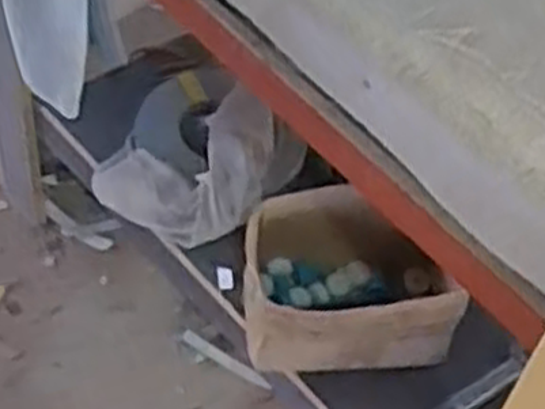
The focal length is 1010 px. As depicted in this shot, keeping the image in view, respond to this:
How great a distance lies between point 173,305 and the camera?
5.439ft

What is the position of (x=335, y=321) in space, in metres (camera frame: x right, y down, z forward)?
(0.073, 0.137, 1.179)

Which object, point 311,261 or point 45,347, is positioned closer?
point 311,261

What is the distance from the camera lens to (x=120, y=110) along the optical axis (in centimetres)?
150.1

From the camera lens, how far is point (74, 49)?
1342 mm

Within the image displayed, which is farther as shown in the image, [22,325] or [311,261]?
[22,325]

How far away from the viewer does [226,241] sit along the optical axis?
4.514ft

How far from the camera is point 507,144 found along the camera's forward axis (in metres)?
0.763

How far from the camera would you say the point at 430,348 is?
1257mm

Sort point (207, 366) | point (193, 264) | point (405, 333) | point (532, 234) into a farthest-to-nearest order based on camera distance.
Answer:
point (207, 366)
point (193, 264)
point (405, 333)
point (532, 234)

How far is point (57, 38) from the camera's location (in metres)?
1.328

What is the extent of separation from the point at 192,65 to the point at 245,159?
0.676ft

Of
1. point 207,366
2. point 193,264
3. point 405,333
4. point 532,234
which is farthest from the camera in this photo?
point 207,366

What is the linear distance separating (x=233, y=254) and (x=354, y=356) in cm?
22.9

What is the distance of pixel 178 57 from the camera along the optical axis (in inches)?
59.53

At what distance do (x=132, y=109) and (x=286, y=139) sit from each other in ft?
0.798

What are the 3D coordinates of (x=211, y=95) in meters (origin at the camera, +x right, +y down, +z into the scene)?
(-0.088, -0.157, 1.480)

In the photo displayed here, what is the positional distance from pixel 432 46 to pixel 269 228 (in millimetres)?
515

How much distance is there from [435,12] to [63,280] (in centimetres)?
102.5

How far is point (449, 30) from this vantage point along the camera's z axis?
82.2 cm

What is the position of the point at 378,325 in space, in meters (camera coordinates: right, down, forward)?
(0.126, 0.144, 1.196)

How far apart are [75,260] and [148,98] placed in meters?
0.360

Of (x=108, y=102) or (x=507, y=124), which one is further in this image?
(x=108, y=102)
